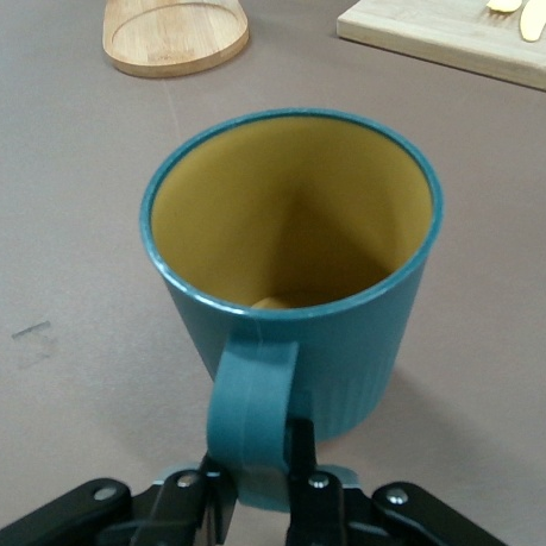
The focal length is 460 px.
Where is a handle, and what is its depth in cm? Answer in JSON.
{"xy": [257, 369], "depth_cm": 11.1}
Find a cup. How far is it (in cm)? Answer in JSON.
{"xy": [292, 220], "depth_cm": 17.7}
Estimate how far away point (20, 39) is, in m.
0.466
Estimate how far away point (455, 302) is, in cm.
24.2
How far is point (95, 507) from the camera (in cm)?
10.6
